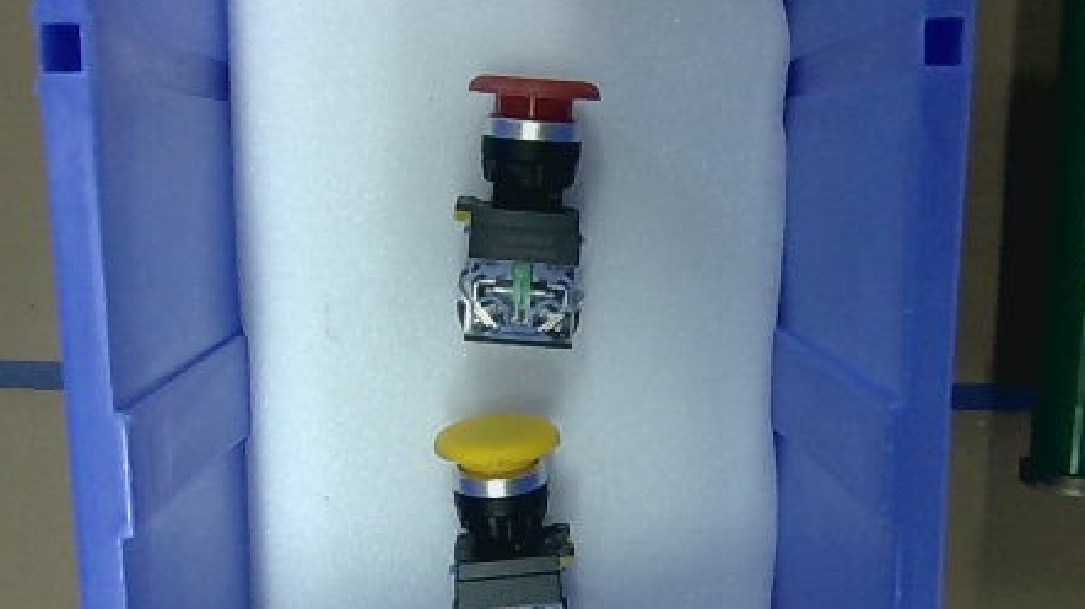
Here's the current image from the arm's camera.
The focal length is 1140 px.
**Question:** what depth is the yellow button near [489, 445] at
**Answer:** 347 millimeters

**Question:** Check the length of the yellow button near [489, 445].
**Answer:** 37 millimeters

